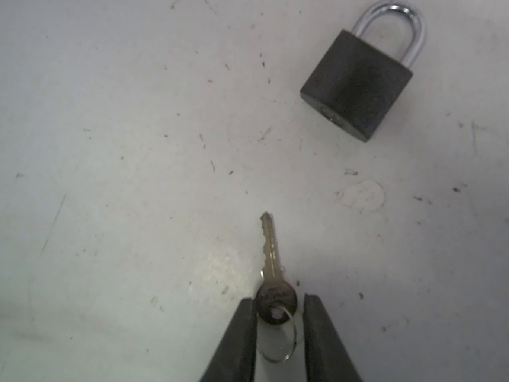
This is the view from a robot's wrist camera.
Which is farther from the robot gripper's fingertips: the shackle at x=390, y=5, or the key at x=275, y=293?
The shackle.
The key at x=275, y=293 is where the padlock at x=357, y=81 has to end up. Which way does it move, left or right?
Left.
